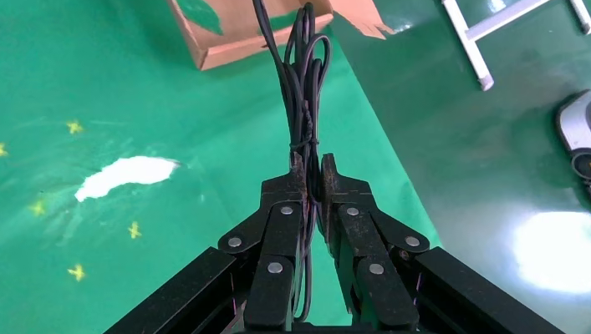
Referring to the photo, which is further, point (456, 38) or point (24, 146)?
point (456, 38)

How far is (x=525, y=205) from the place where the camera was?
161.2cm

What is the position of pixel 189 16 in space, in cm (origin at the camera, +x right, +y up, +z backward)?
(-12.6, 17.9, -42.4)

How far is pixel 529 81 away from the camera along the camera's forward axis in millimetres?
1733

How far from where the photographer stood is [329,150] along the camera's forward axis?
0.473 m

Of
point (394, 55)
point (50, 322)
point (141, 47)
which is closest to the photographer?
point (50, 322)

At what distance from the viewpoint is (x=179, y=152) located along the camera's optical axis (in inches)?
15.84

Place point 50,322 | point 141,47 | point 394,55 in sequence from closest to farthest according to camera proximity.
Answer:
point 50,322 → point 141,47 → point 394,55

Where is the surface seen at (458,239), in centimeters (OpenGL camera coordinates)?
(63.9, -28.3, -144.8)

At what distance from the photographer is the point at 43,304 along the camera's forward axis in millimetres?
337

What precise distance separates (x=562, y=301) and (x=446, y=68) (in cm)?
114.4

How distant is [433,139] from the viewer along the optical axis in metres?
1.472

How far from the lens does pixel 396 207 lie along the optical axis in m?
0.501

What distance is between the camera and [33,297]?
0.334 meters

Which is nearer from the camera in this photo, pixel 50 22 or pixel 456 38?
pixel 50 22

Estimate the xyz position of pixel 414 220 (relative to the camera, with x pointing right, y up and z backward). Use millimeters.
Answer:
(163, -73, -509)

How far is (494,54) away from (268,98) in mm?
1592

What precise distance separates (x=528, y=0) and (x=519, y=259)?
3.370 ft

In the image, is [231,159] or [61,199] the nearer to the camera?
[61,199]

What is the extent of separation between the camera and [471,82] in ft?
5.215

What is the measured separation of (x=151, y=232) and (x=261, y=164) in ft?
0.471

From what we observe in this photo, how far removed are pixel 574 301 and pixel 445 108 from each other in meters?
1.058

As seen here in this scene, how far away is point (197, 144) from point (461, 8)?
163.5cm
